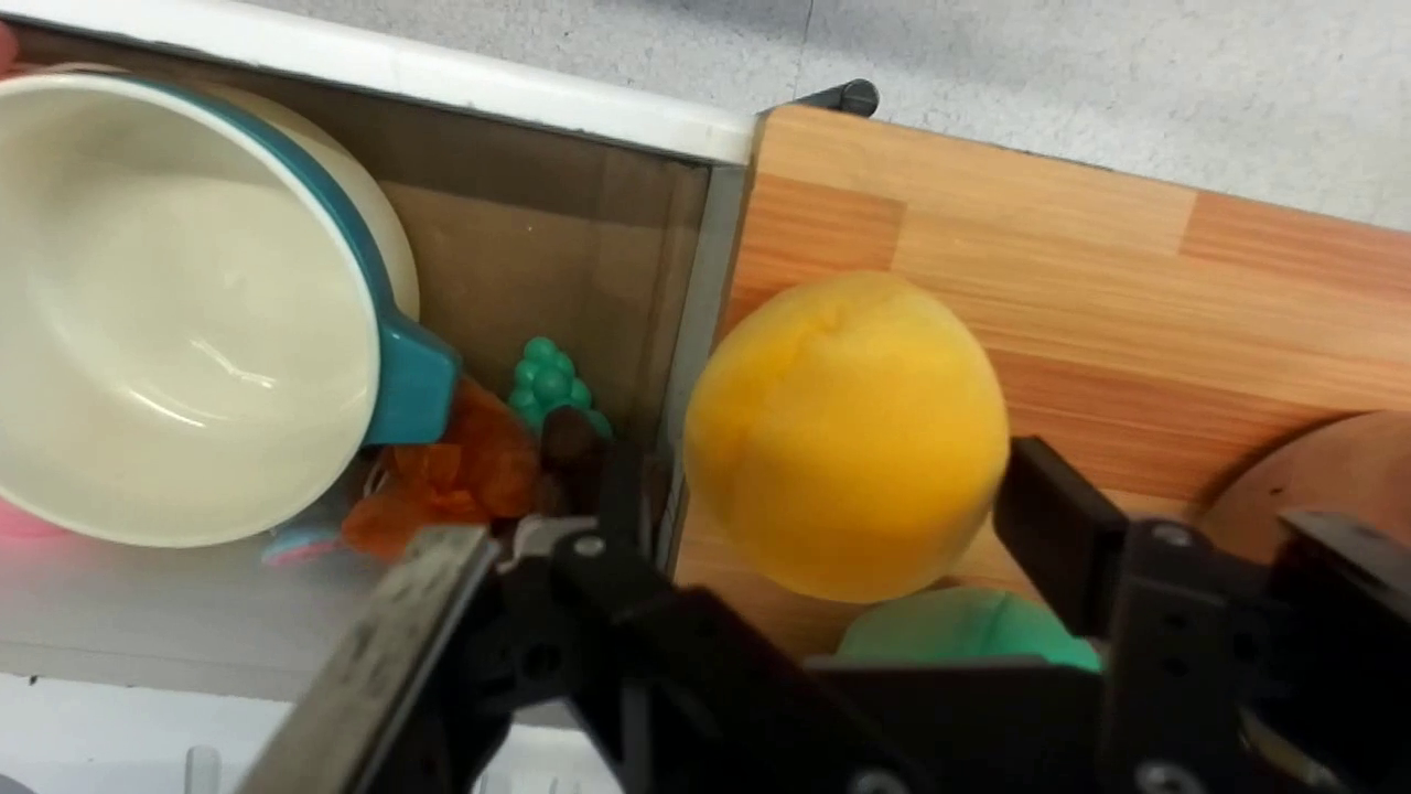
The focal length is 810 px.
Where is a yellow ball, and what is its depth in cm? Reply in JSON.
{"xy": [844, 415], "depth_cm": 14.4}
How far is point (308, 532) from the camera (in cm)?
25.9
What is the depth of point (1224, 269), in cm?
20.0
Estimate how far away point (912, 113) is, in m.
0.741
